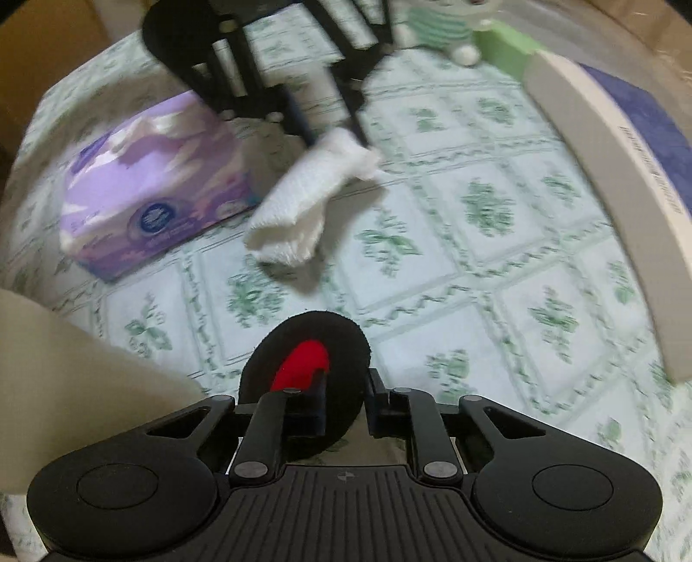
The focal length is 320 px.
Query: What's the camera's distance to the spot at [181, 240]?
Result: Maybe 19.9 centimetres.
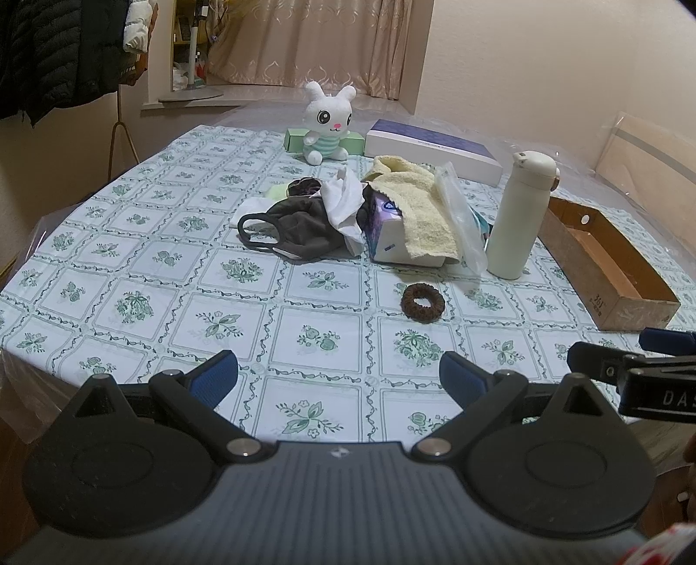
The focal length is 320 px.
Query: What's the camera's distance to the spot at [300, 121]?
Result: Maybe 97.7 centimetres.
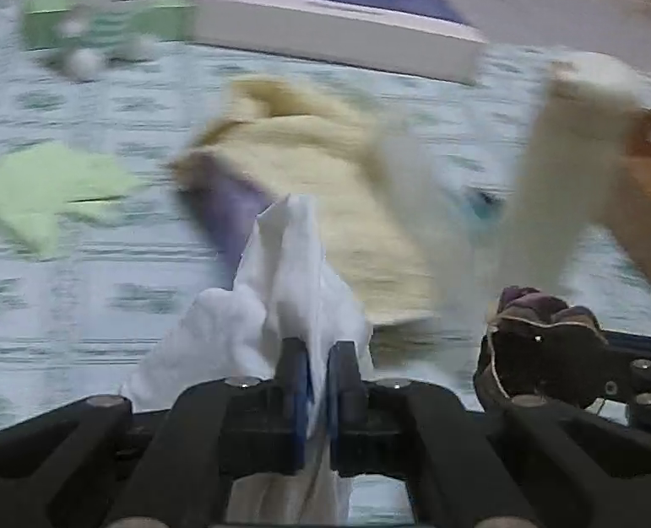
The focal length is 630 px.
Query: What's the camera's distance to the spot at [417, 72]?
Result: Maybe 71.7 centimetres.
